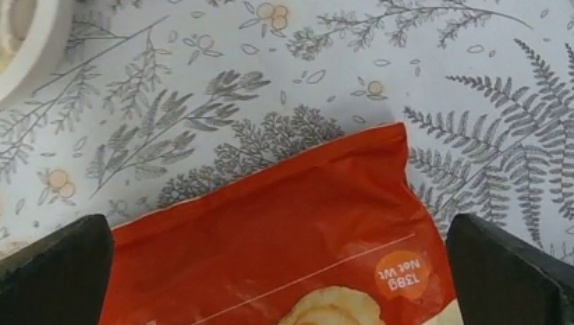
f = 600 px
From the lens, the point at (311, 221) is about 0.299 metres away.
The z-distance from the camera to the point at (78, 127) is 0.319 metres.
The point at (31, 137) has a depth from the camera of 0.318 metres.
